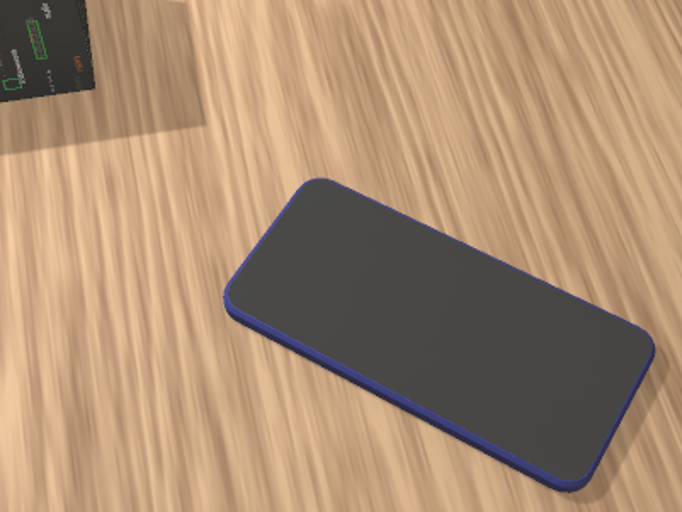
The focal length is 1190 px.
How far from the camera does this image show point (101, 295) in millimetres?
473

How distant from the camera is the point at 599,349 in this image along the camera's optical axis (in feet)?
1.50

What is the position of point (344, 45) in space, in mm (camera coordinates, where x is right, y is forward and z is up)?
(1, 549, 96)

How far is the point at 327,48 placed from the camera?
1.796ft

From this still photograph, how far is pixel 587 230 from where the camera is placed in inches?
19.50

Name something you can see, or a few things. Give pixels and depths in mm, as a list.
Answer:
- phone [443,332]: 458 mm

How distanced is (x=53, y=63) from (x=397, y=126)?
0.15 m

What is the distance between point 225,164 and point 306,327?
0.303ft

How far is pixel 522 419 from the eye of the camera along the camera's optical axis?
43.9cm

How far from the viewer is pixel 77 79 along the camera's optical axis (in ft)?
1.72

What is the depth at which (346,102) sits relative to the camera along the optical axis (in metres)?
0.53

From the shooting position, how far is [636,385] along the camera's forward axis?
44.8 cm

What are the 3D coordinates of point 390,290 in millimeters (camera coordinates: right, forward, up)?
(19, 468, -13)
